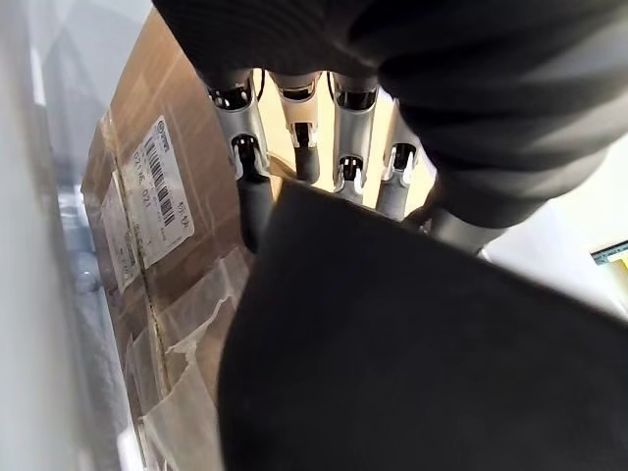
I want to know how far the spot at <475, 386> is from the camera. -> about 6.4 cm
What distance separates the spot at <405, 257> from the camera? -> about 7.7 cm
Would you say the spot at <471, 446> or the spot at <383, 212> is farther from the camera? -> the spot at <383, 212>
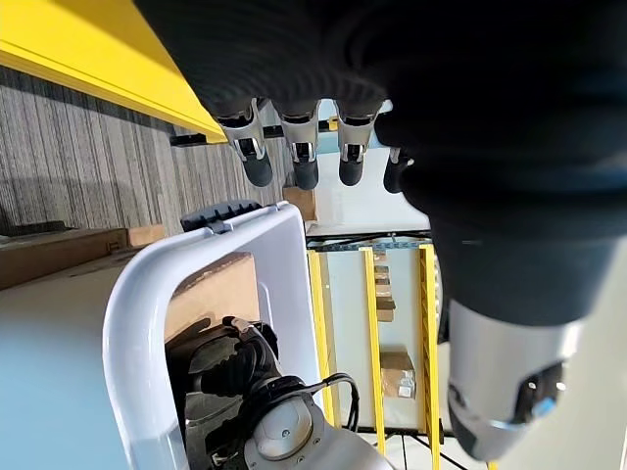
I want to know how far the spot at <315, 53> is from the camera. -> about 6.5 cm
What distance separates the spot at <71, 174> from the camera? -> about 55.1 cm
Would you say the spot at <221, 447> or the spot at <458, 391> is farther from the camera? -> the spot at <221, 447>
